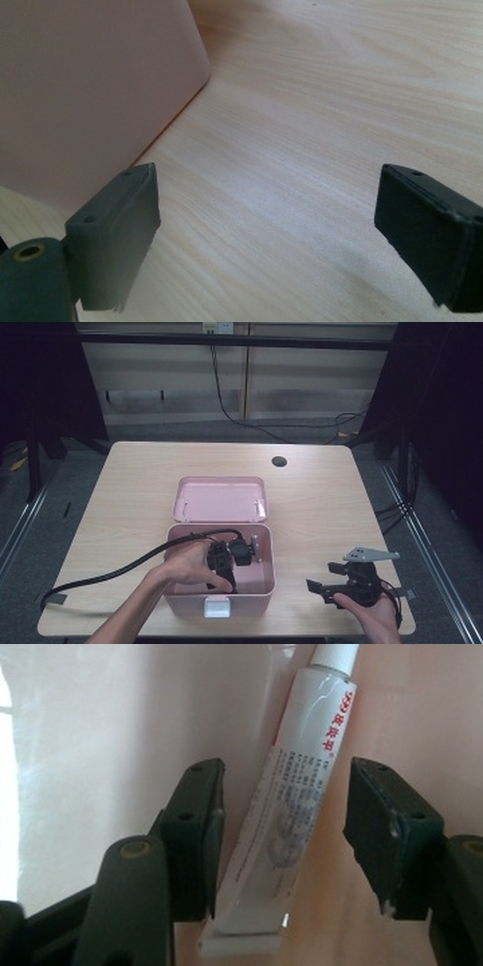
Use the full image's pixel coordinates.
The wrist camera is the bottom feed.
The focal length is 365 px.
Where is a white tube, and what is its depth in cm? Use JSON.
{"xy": [297, 782], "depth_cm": 13.0}
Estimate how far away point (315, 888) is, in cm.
15.0
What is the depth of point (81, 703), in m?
0.119
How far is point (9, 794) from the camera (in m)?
0.116
